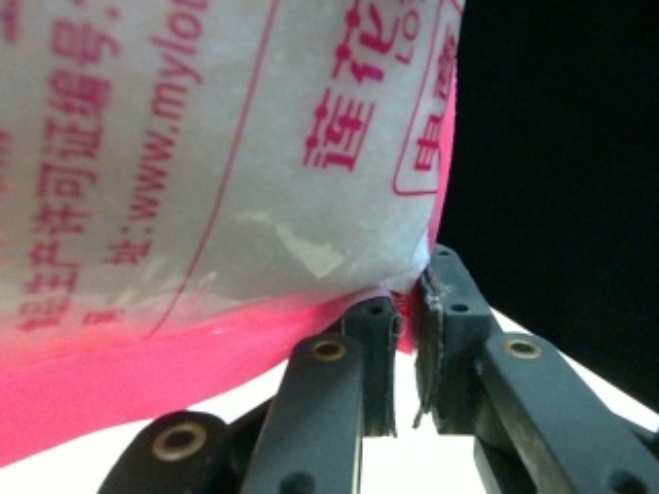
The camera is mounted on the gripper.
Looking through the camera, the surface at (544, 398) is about 6 cm away.
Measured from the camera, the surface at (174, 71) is 5 cm away.
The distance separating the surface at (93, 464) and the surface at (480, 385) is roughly 14 cm.
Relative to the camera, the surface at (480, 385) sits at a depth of 8 cm.
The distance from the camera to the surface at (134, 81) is 5 cm.
